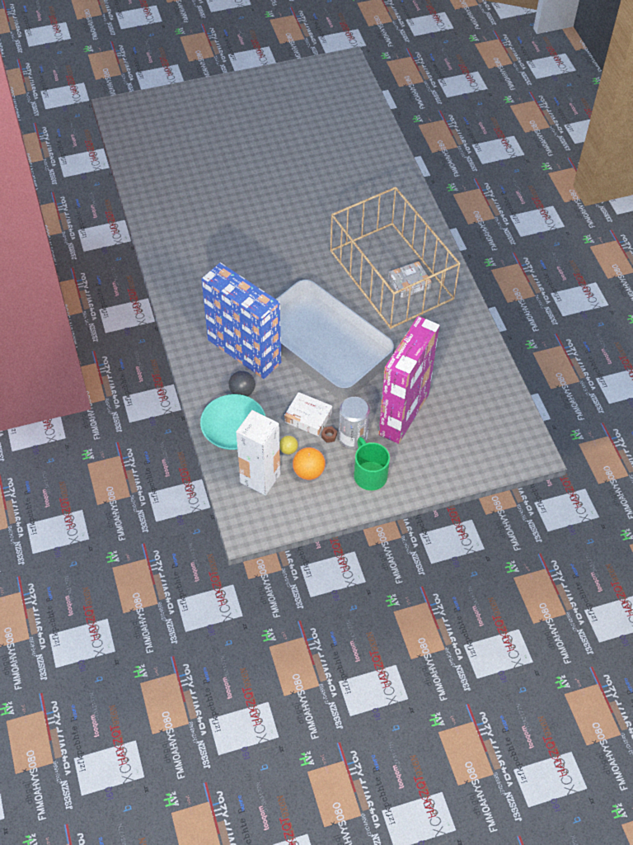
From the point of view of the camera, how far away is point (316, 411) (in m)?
2.81

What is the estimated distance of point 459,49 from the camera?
4873 millimetres

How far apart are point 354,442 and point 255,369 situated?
31.3cm

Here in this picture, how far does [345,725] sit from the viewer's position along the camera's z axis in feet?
10.96

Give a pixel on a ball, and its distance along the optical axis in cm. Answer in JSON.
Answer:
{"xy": [288, 445], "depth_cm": 274.9}

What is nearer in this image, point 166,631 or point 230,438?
point 230,438

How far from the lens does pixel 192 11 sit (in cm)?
498.4

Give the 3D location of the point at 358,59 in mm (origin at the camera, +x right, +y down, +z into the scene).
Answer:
(122, -1044, 3521)

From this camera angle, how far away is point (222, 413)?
2827mm

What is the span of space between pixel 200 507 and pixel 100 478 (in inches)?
13.02

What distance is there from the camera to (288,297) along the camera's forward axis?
9.864 feet

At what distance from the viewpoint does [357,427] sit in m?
2.71

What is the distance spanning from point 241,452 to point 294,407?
244 millimetres

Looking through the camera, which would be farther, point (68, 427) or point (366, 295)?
point (68, 427)

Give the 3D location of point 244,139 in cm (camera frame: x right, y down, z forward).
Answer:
(-19.6, -76.9, 333.5)

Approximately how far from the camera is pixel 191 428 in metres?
2.82

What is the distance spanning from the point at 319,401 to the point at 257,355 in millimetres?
179

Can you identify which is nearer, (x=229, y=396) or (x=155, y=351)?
(x=229, y=396)
